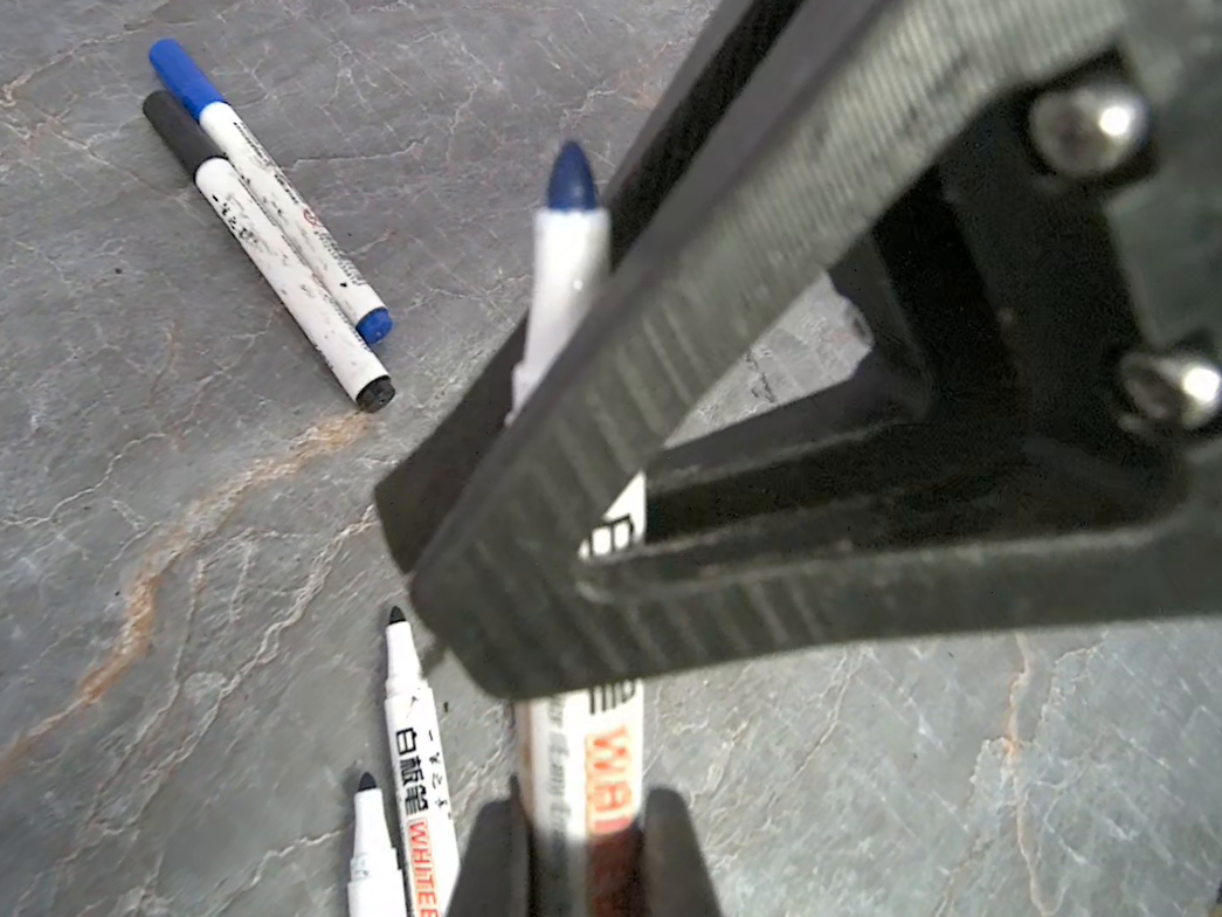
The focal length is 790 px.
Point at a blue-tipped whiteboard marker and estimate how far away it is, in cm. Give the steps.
Location: (185, 80)
Endpoints: (156, 43), (385, 335)
Apparent span = √((385 - 156)² + (335 - 43)²) = 371 px
True span ≈ 14.0 cm
Depth = focal length × true span / apparent span = 790 × 14.0 / 371 = 29.8 cm
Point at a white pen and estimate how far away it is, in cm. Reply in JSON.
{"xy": [372, 889], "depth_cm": 19.8}
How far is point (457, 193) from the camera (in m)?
0.330
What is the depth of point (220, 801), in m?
0.205
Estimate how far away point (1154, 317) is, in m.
0.057
